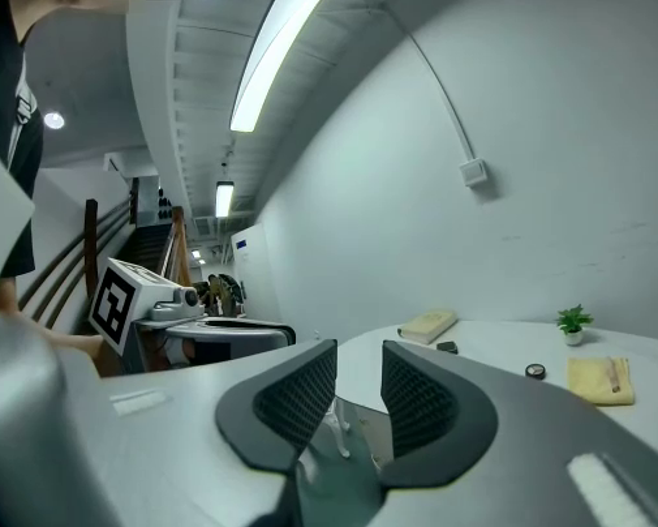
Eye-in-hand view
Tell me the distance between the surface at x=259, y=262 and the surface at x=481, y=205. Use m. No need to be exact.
3.2

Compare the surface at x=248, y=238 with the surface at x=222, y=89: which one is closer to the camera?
surface at x=222, y=89

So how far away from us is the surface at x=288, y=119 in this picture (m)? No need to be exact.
1.7

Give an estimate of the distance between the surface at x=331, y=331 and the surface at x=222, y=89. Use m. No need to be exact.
2.3

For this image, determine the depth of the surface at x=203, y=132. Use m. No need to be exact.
1.6

